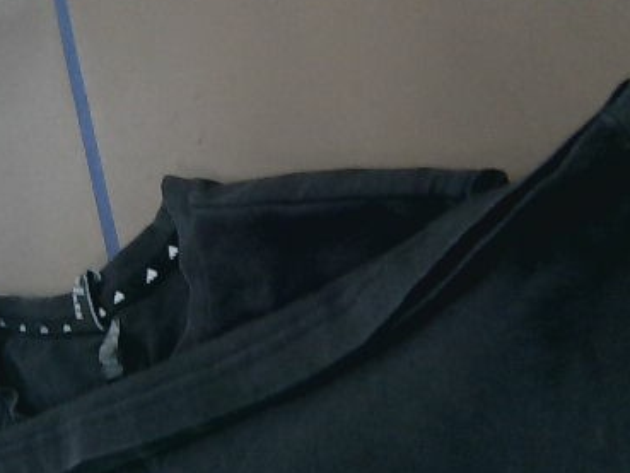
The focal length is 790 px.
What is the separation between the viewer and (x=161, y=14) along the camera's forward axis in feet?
1.245

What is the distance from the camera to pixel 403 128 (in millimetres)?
298

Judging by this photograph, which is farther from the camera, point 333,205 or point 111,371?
point 111,371

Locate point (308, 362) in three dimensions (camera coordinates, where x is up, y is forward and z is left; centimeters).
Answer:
(-5.0, 30.8, 0.3)

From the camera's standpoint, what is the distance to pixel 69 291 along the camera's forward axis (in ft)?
1.376

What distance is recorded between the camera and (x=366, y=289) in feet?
0.959

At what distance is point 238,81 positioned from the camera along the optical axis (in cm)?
34.8

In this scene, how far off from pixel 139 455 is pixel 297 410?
10.5 cm

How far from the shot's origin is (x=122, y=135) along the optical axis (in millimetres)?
395

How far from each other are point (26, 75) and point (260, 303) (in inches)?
8.65

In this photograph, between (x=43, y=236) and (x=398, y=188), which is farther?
(x=43, y=236)

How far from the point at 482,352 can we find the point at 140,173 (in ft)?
0.653

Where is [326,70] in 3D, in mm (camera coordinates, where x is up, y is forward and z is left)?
(66, 320, -5)

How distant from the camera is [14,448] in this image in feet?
1.443

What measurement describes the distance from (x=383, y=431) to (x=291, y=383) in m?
0.048

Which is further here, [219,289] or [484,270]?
[219,289]

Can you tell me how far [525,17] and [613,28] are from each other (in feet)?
0.098

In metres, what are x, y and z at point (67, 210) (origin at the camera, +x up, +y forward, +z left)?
(0.014, 0.422, 0.134)

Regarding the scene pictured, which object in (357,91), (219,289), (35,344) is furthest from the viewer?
(35,344)

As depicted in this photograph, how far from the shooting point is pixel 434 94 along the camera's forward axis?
0.955 ft

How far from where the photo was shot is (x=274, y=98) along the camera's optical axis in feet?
1.102

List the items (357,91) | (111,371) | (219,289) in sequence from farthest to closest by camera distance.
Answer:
(111,371) → (219,289) → (357,91)

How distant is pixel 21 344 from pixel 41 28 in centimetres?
17.8
